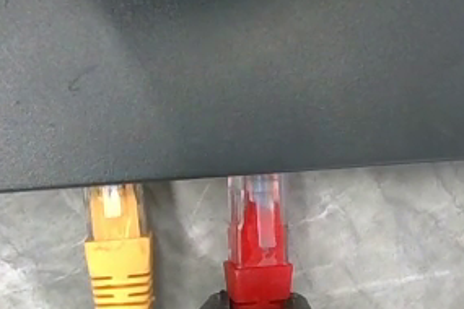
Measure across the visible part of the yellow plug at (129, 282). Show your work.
Real size ≈ 1.2 cm
Endpoints: (91, 284), (150, 282)
Size in the image = √((150 - 91)² + (284 - 282)²) = 59 px
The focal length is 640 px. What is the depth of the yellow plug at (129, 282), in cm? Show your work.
Distance from the camera = focal length × real size / size in the image = 640 × 1.2 / 59 = 13.0 cm
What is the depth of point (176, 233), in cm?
14.8
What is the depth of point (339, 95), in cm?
12.2
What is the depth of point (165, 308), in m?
0.15
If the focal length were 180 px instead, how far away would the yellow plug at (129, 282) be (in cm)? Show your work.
Distance from the camera = focal length × real size / size in the image = 180 × 1.2 / 59 = 3.7 cm
